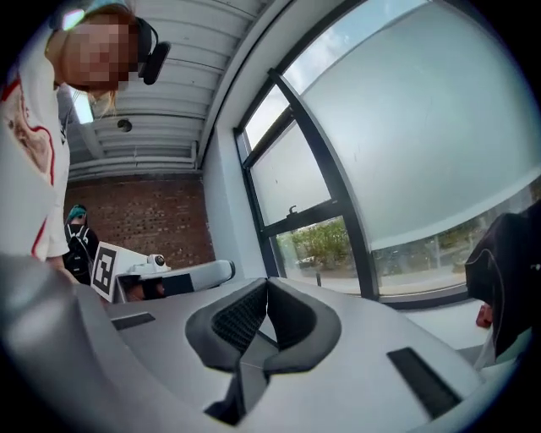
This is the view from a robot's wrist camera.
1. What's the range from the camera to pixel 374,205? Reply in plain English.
Pixel 374,205 appears at a camera distance of 23.8 inches.
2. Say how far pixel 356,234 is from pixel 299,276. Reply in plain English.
As the crow flies, pixel 356,234 to pixel 299,276 is 28.4 inches.
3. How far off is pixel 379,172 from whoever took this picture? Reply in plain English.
From the viewpoint of this photo, pixel 379,172 is 22.1 inches away.
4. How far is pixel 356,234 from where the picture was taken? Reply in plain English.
Pixel 356,234 appears at a camera distance of 25.1 inches.
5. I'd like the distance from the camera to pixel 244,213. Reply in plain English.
The image puts pixel 244,213 at a depth of 54.5 inches.
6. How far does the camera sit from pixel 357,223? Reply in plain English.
The camera is separated from pixel 357,223 by 25.1 inches.
